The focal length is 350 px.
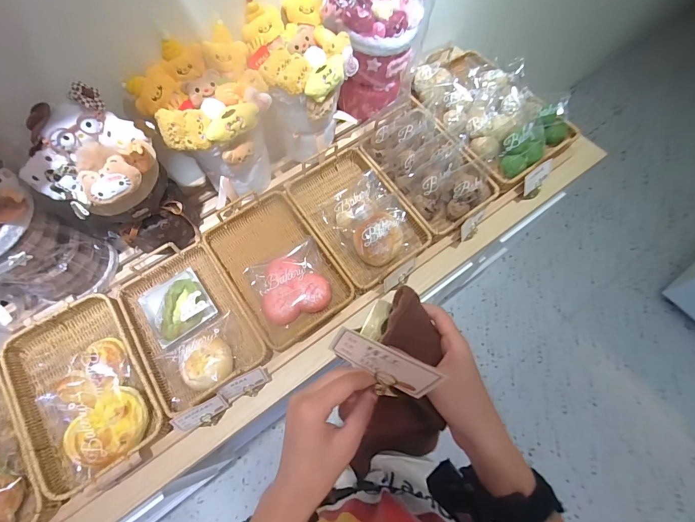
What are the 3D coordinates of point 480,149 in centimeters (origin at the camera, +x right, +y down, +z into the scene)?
(31.4, -26.9, 84.9)

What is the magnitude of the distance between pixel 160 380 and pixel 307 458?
48.7 centimetres

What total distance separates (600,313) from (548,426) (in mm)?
573

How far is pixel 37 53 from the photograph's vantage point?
0.53 m

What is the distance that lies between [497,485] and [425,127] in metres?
0.71

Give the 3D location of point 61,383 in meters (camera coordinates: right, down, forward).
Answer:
(-0.517, 0.220, 0.608)

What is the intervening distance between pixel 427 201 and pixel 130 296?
0.67 m

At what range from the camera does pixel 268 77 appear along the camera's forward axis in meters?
0.63

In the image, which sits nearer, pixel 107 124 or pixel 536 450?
pixel 107 124

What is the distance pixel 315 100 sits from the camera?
2.164ft

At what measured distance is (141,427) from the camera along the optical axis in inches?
23.74

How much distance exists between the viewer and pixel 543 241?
177.8cm

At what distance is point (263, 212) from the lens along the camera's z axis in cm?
79.0

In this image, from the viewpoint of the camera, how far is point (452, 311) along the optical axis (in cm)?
158.6

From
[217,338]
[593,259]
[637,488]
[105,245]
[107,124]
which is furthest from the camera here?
[593,259]

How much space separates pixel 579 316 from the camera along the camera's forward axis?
64.90 inches

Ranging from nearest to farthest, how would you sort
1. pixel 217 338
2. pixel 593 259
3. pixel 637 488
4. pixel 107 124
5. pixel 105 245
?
pixel 107 124, pixel 217 338, pixel 105 245, pixel 637 488, pixel 593 259

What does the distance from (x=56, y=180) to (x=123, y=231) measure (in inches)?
6.78

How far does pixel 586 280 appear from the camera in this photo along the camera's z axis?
171.5cm

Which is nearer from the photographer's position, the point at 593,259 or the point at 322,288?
the point at 322,288

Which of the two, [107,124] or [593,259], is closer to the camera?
[107,124]

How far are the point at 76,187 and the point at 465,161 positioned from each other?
77.3 centimetres

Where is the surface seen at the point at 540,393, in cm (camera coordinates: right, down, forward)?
(78.6, 53.9, 152.3)
